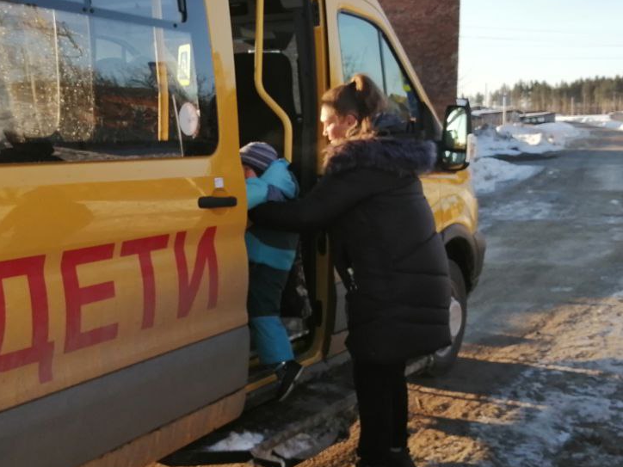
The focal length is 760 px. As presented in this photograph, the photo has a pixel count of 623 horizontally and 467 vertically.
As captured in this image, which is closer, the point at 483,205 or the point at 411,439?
the point at 411,439

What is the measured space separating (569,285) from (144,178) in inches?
249

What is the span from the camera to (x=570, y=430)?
4603 millimetres

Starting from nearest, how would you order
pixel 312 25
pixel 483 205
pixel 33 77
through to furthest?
pixel 33 77 < pixel 312 25 < pixel 483 205

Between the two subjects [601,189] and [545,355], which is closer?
[545,355]

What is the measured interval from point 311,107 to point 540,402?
94.5 inches

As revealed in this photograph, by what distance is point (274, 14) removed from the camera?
468 cm

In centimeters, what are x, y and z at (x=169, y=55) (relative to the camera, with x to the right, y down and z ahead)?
(-56, -70, 294)

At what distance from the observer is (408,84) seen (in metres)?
5.27

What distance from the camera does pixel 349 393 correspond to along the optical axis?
4047 millimetres

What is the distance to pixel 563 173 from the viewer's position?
20441mm

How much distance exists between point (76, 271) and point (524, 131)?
38549 millimetres

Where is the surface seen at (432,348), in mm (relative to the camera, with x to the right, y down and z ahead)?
(560, 538, 3689)

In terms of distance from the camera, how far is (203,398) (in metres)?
3.13

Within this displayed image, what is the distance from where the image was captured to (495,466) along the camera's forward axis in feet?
13.5

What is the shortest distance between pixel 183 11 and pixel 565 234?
9.26m

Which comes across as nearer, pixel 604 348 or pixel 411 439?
pixel 411 439

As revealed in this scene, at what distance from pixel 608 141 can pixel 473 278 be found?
112 feet

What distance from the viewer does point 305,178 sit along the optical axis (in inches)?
169

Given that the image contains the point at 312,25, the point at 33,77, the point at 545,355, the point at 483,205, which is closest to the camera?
the point at 33,77

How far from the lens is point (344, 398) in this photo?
3.96 meters

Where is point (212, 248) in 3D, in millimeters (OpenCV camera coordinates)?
(-405, 59, 3074)

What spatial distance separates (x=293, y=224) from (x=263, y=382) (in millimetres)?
877
